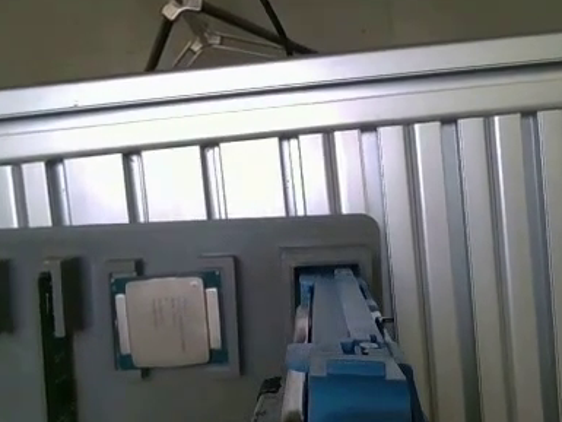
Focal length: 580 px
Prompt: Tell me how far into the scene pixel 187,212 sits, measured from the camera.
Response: 0.288m

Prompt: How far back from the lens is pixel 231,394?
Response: 0.281m

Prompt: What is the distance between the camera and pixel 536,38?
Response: 0.286m

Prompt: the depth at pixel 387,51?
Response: 0.289m

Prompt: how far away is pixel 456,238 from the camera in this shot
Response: 0.288m

